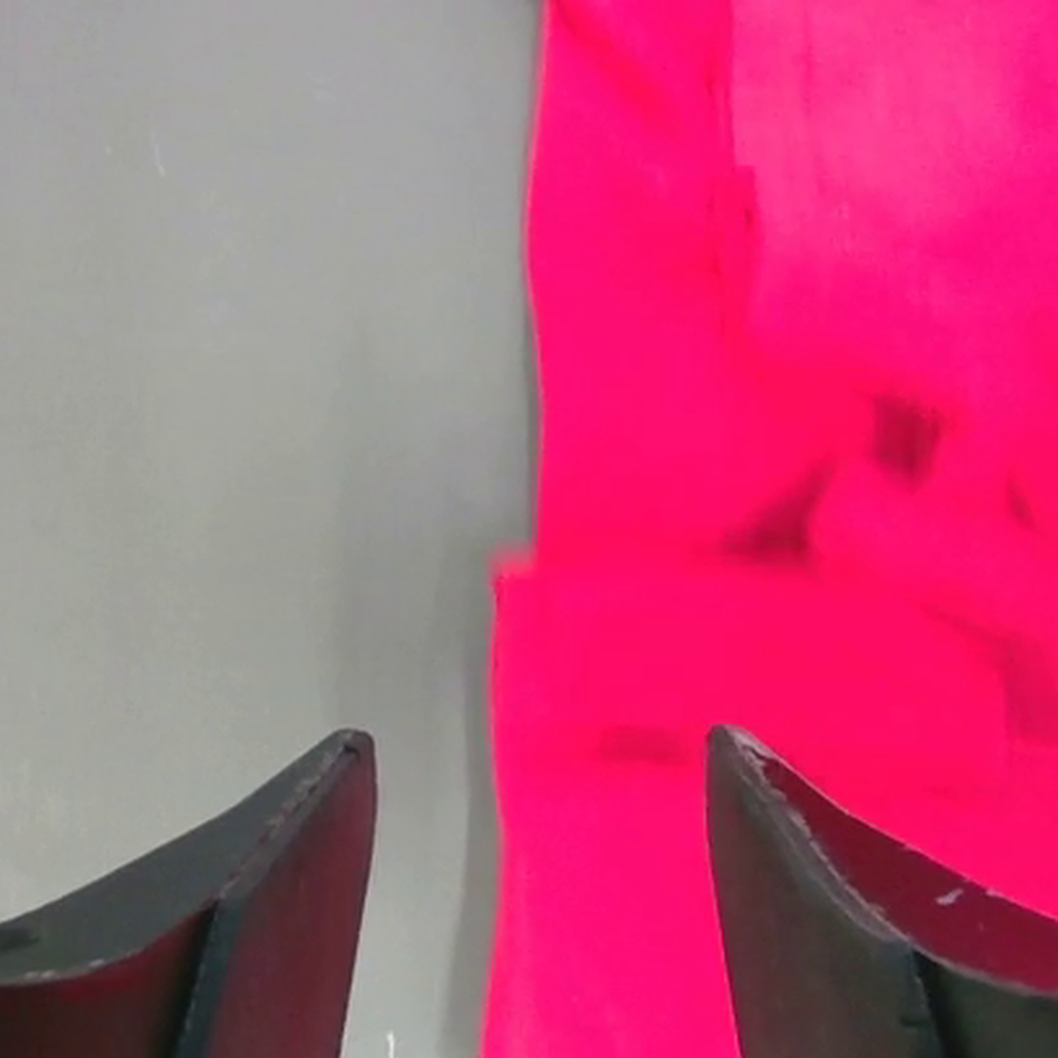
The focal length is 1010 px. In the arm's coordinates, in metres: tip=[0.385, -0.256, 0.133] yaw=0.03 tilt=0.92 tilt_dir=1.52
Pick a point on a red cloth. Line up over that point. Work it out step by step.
Red cloth: at (911, 285)
Going straight down, the gripper lands at: (497, 717)
Offset right in the picture ≈ 0.103 m
Offset up in the picture ≈ 0.108 m
Picture right, in the arm's axes = (cos(yaw), sin(yaw)) = (cos(0.03), sin(0.03)) = (1.000, 0.030)
Picture up, in the arm's axes = (-sin(yaw), cos(yaw)) = (-0.030, 1.000)
Move = offset right × picture right + offset up × picture up = 0.103 × (1.000, 0.030) + 0.108 × (-0.030, 1.000) = (0.100, 0.111) m
Target = tip + move = (0.385, -0.256) + (0.100, 0.111) = (0.485, -0.145) m
Length of the move = √(0.100² + 0.111²) = 0.149 m
Lined up before moving (within 0.02 m)? 0.149 ≥ 0.02, so no
